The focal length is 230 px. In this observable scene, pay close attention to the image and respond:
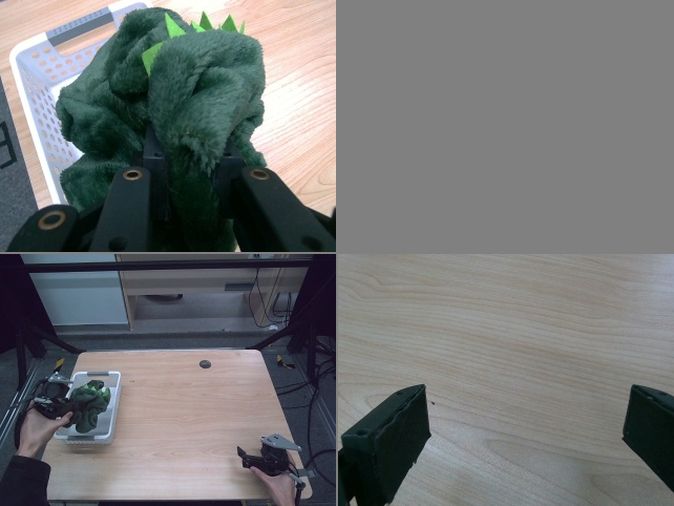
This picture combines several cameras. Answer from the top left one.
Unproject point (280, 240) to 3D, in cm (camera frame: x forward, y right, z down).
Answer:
(4.9, 2.4, 2.4)

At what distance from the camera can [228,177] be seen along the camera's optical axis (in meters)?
0.077

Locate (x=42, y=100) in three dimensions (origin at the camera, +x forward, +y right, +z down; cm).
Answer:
(26.4, -14.9, -3.1)

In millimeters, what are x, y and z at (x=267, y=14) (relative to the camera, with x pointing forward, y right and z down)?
(350, 150, -170)

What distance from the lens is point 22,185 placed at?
2.781ft

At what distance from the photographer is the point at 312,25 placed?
1.119 feet

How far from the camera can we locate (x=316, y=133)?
0.288 m

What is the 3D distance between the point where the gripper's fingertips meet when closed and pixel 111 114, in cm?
3.7

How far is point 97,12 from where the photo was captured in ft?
0.861

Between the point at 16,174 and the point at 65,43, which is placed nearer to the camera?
the point at 65,43

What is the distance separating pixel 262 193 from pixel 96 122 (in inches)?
3.35

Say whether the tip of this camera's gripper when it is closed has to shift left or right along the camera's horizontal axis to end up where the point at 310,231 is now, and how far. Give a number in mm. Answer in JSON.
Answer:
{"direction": "right", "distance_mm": 26}

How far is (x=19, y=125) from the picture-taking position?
11.69 inches

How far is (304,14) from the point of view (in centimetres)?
34.8

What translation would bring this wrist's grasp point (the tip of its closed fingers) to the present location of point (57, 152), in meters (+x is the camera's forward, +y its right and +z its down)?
(0.122, -0.122, 0.021)

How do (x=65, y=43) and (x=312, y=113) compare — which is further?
(x=312, y=113)

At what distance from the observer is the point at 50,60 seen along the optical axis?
0.276 metres

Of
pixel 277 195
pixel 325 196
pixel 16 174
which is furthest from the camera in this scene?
pixel 16 174

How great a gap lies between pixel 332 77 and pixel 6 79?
456 mm

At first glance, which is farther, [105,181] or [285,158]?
[285,158]

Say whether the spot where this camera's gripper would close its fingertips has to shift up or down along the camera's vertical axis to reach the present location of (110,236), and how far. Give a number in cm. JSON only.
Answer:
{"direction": "down", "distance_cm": 1.7}

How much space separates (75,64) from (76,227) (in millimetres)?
284

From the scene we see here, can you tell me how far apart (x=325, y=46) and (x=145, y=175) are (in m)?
0.367

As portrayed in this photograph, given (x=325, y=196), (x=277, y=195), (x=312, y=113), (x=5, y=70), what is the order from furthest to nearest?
(x=5, y=70) → (x=312, y=113) → (x=325, y=196) → (x=277, y=195)

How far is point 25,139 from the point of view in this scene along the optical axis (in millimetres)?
291

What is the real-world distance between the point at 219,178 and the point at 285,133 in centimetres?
24.7
